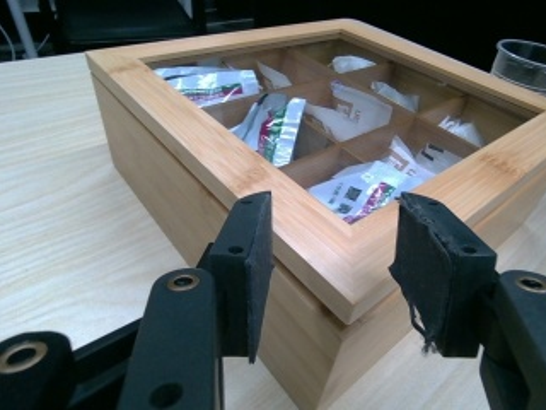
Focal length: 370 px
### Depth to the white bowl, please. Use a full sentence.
I don't see any white bowl in this image.

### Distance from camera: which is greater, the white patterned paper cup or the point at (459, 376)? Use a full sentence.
This image doesn't seem to have a white patterned paper cup in it.

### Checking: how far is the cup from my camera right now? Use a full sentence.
Relative to the camera, the cup sits at a depth of 285 millimetres.

